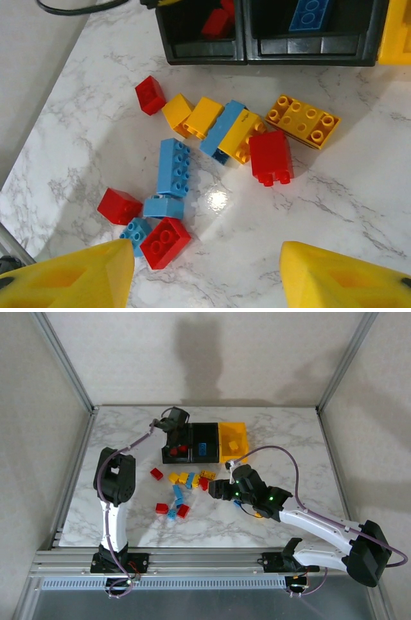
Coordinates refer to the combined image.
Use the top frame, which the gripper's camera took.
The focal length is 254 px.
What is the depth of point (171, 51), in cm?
32.6
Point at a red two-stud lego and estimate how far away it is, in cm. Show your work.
Position in the image: (271, 157)
Endpoints: (266, 132), (274, 181)
Span in the image = sqrt((274 - 266)^2 + (181 - 132)^2) = 50 px
True span ≈ 4.7 cm
Depth = focal length * true span / span in the image = 254 * 4.7 / 50 = 23.9 cm
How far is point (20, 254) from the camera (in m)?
0.423
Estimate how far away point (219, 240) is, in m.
0.257
